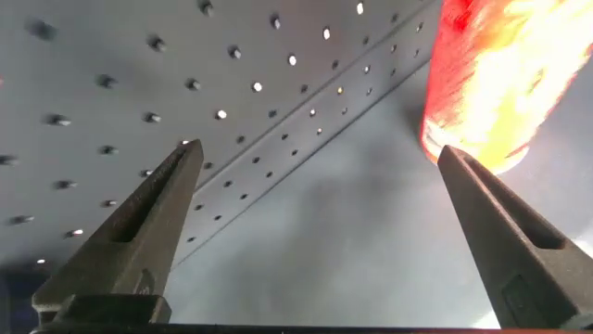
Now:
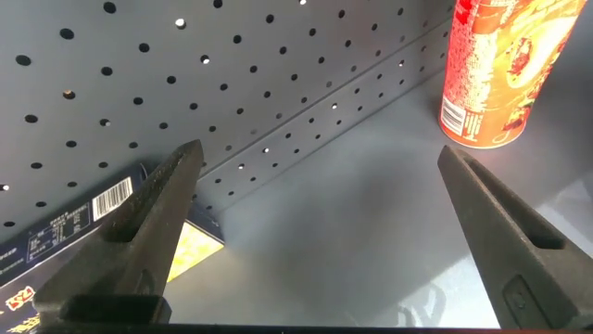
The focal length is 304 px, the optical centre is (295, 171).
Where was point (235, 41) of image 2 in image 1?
[151, 48]
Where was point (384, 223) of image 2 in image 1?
[392, 266]
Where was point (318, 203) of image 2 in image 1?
[304, 244]
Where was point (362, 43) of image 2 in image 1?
[345, 28]
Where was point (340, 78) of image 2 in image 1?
[318, 79]
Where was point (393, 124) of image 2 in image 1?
[388, 128]
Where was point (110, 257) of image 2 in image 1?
on the gripper
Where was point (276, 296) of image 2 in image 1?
out of view
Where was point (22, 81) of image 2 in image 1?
out of view
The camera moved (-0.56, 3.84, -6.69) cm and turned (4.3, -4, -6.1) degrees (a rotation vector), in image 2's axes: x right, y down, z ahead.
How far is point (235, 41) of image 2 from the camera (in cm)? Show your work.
Same point in image 1: (151, 48)
Lens distortion: small
Without the rotation = (151, 48) rotated by (-4.3, 4, 6.1) degrees = (192, 64)
Parallax in x = 192 − 235 = -43 px
Pixels from centre = 192 − 295 = -103 px
Depth = (focal length × move right − pixels from centre × move ahead) / parallax = (304 × (-0.56) − (-103) × (-6.69)) / (-43) = (-170.24 − 689.07) / (-43) = -859.31 / (-43) = 20.0 cm
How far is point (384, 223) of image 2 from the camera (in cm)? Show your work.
Same point in image 1: (392, 266)
Lens distortion: small
Without the rotation = (392, 266) rotated by (-4.3, 4, 6.1) degrees = (407, 306)
Parallax in y = 306 − 223 = 83 px
Pixels from centre = 306 − 171 = 135 px
Depth = (focal length × move down − pixels from centre × move ahead) / parallax = (304 × 3.84 − 135 × (-6.69)) / 83 = (1167.36 − (-903.15)) / 83 = 2070.51 / 83 = 24.9 cm
